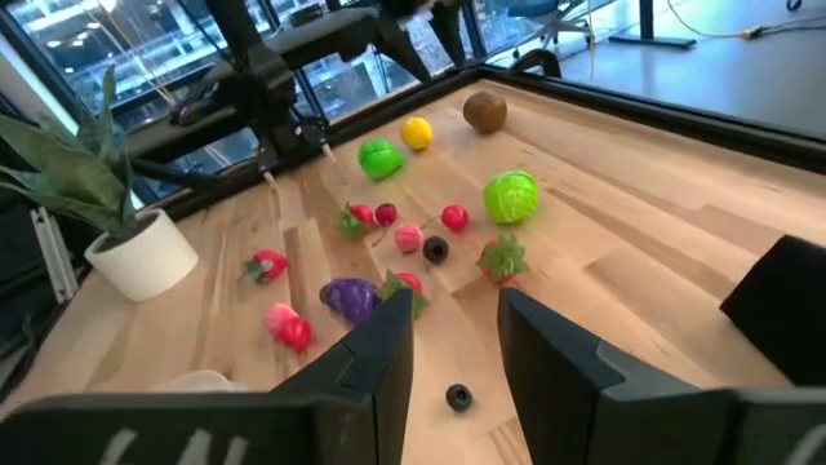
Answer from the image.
If the green ball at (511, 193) and the glossy purple eggplant were swept leftward together in the camera's view, which of the green ball or the glossy purple eggplant would be at the back, liable to be bumped from behind?
the green ball
A mislabeled point sits on the green ball although it was supposed to mark the glossy purple eggplant. Is the mistake an offset to the right or left?
right
